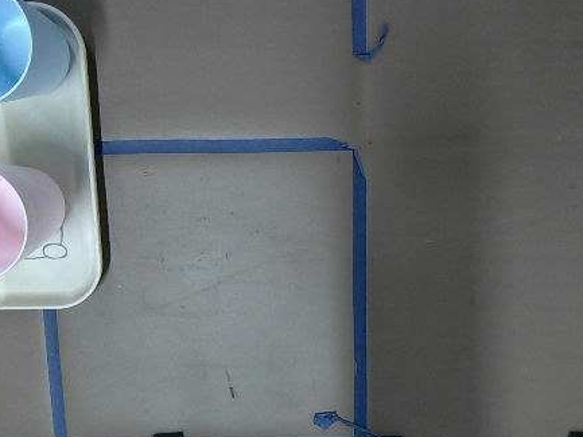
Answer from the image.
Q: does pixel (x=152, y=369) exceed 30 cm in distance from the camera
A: Yes.
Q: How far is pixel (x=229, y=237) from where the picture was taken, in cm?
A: 47.8 cm.
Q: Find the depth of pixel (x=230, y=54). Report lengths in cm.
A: 45.5 cm.
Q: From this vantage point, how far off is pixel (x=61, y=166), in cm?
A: 47.6 cm.
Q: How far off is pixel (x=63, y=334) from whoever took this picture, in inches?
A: 19.6 in.
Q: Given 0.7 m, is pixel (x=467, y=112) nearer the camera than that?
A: Yes.
